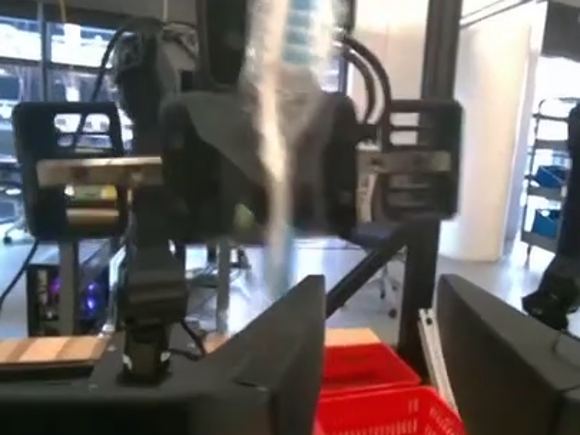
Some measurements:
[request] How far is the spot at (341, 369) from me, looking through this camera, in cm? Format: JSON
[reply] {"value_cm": 62.8}
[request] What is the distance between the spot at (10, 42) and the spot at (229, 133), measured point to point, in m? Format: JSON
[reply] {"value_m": 4.497}
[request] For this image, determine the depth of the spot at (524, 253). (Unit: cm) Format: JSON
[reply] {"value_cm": 466.3}
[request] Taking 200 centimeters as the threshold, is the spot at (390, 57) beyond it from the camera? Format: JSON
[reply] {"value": true}
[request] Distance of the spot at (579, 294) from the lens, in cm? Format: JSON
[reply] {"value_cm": 66.6}
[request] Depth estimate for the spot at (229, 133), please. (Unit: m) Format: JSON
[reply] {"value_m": 0.182}
